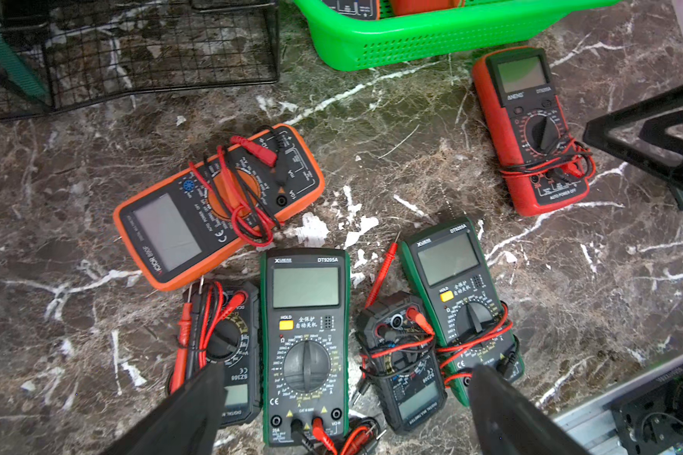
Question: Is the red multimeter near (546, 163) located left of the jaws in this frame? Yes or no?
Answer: no

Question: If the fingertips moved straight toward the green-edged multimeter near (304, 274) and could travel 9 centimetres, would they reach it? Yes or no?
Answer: no

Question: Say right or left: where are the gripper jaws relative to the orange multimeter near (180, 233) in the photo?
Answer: right

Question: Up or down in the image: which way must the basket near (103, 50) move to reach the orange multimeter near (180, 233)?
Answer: down

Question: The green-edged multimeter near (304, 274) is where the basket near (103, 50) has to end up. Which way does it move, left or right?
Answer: right

